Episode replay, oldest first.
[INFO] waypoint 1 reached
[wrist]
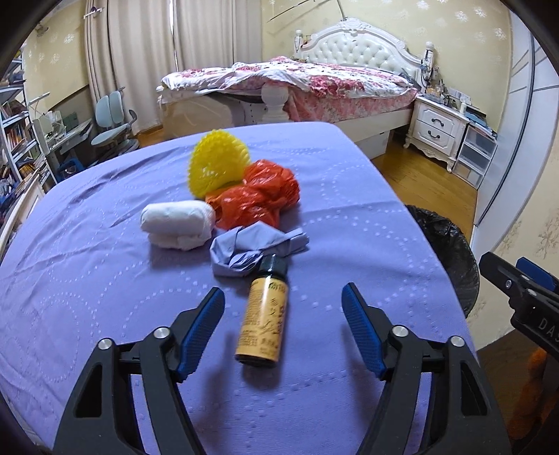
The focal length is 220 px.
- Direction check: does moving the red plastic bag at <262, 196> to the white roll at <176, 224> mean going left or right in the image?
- left
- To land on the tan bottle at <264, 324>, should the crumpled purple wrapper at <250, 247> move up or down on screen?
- down
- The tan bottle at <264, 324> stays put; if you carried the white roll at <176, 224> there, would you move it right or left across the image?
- right
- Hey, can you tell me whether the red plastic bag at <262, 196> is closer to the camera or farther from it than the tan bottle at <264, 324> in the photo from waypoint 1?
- farther
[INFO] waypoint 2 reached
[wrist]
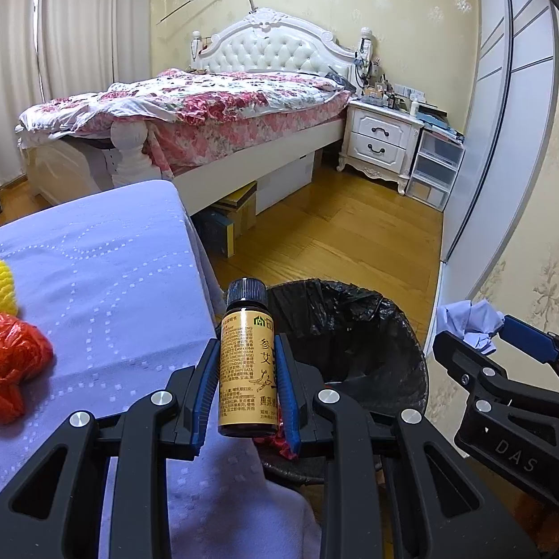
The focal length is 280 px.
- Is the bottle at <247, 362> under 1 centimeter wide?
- no
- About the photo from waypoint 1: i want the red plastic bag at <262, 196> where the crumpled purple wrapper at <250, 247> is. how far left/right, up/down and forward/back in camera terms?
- 0.7 centimeters to the left, 3.8 centimeters down, 1.6 centimeters back
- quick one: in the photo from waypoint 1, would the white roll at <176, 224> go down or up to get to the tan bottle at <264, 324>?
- down
